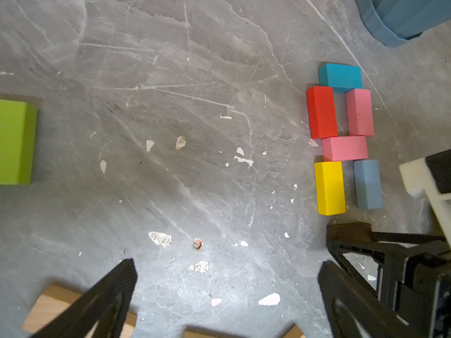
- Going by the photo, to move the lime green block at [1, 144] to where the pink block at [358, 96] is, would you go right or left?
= right
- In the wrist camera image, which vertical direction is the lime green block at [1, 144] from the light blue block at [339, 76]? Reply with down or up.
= down
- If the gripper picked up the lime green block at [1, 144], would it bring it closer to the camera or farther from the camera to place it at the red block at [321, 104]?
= farther
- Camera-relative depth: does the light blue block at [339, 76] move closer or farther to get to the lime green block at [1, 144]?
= closer
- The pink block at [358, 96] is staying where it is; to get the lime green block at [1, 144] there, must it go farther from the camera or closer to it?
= farther
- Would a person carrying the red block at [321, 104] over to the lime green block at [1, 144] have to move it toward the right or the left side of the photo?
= left
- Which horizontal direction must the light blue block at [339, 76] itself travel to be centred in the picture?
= left
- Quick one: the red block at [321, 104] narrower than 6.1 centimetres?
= Yep.
